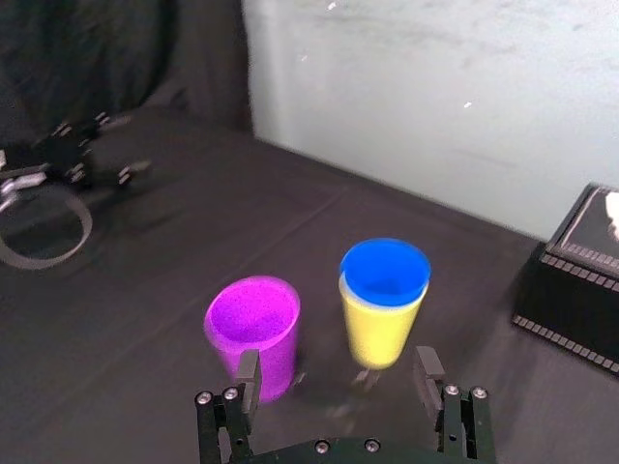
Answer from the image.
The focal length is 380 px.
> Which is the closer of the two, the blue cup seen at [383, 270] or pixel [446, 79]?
The blue cup seen at [383, 270]
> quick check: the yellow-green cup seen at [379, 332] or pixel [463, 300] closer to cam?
The yellow-green cup seen at [379, 332]
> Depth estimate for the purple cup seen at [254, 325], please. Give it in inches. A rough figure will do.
~12 in
